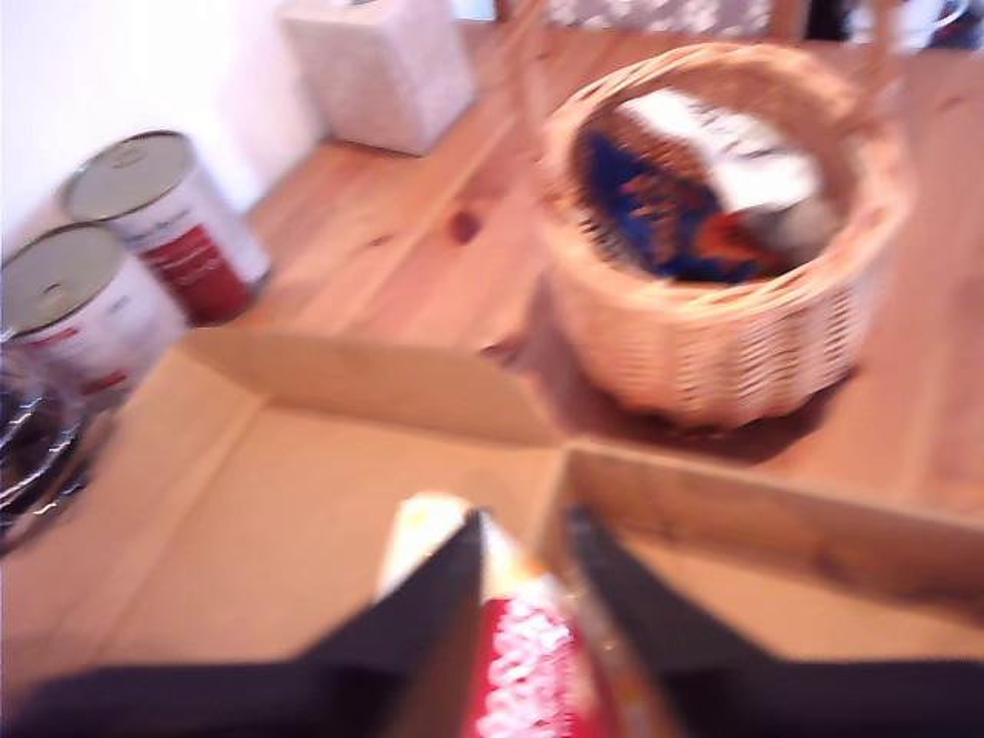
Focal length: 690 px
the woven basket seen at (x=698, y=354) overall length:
9.1 inches
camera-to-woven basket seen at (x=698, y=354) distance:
13.9 inches
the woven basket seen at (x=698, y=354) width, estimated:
6.4 inches
